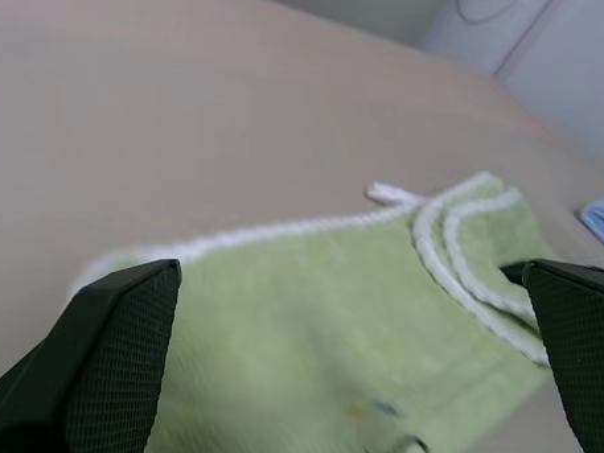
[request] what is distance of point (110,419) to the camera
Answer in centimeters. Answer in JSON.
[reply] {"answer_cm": 6.9}
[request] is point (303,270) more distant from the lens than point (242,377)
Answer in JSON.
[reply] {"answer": true}
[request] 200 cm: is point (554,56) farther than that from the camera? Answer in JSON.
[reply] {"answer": false}
